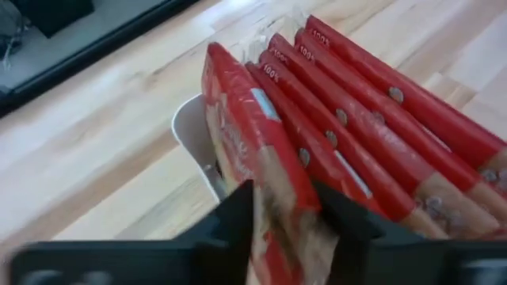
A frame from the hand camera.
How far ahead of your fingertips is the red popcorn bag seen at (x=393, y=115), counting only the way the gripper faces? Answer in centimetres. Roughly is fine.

approx. 4 centimetres

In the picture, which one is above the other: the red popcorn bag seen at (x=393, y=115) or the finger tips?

the red popcorn bag seen at (x=393, y=115)

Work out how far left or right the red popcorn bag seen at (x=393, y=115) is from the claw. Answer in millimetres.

right 62 millimetres

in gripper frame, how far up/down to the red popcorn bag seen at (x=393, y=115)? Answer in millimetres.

up 24 millimetres

